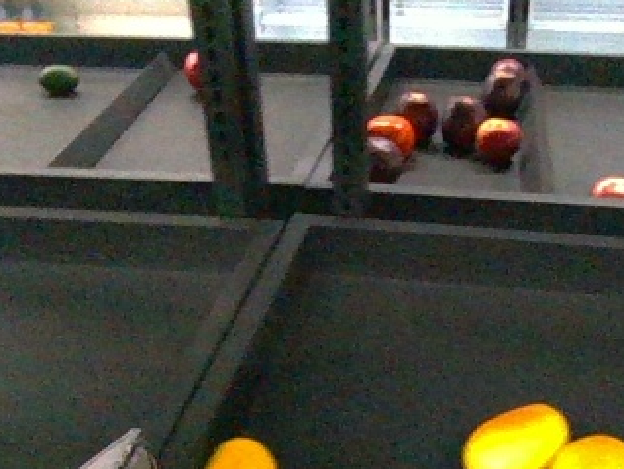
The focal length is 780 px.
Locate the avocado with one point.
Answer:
[59,83]

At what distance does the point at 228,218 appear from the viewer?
38.81 inches

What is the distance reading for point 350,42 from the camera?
0.941m

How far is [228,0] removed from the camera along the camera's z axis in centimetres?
86.5

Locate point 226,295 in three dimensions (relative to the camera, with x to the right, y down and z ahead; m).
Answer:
(-0.089, 0.065, 0.840)

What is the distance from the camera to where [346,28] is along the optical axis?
0.937 meters

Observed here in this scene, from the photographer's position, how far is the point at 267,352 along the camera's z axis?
81.9 cm

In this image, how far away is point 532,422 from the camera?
672 mm

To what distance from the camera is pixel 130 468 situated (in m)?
0.093

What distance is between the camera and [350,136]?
0.987 m
